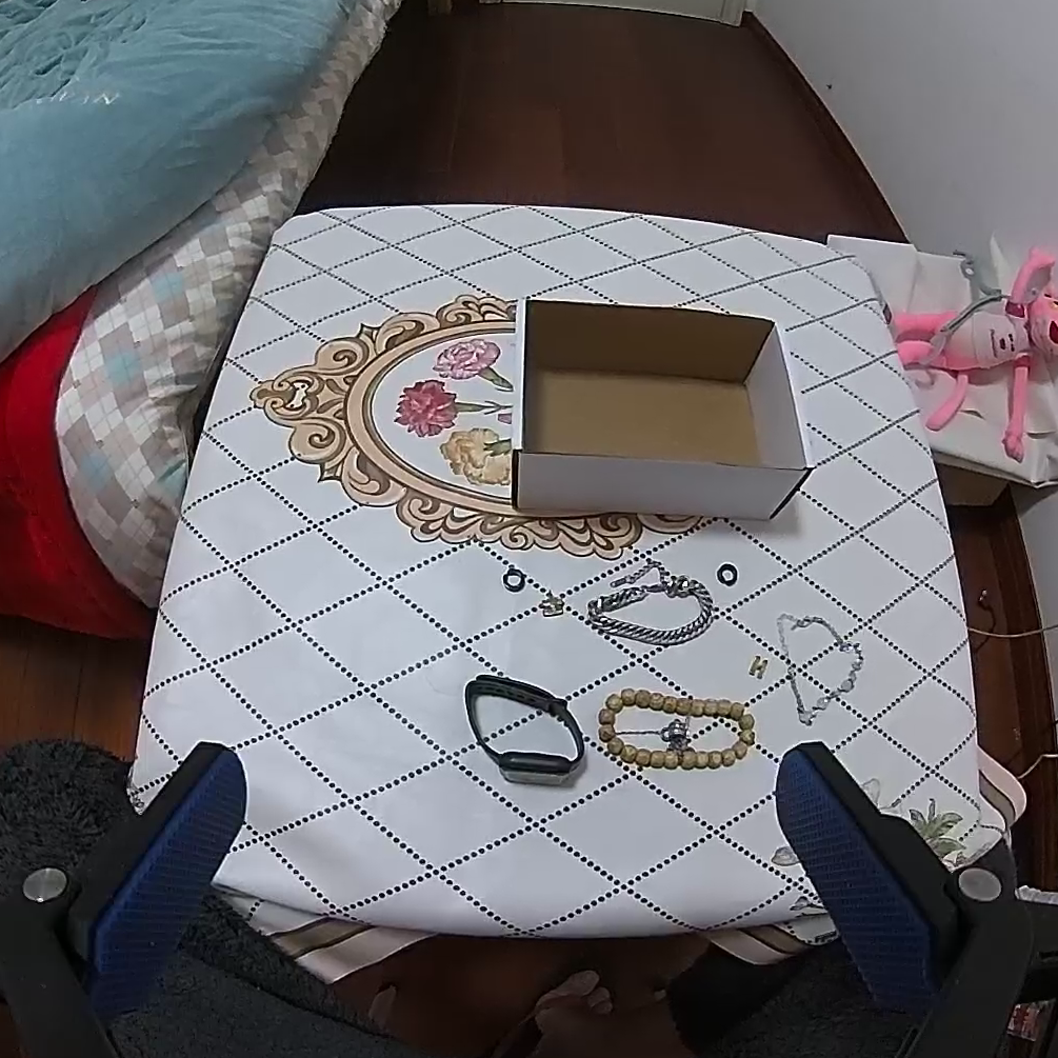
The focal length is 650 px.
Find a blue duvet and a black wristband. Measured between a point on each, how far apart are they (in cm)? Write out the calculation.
Blue duvet: pixel (66, 131), depth ≈ 36.2 cm
Black wristband: pixel (522, 766), depth ≈ 34.0 cm
Gap in the image plane ≈ 61.5 cm
Depth gap = 36.2 - 34.0 = 2.2 cm
Straight-line distance = √(gap in the image plane² + depth gap²) = √(61.5² + 2.2²) = 61.5 cm
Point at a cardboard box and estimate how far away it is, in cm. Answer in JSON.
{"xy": [639, 411], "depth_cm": 44.6}
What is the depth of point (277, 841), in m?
0.337
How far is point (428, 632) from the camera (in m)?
0.388
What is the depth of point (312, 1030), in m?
0.259
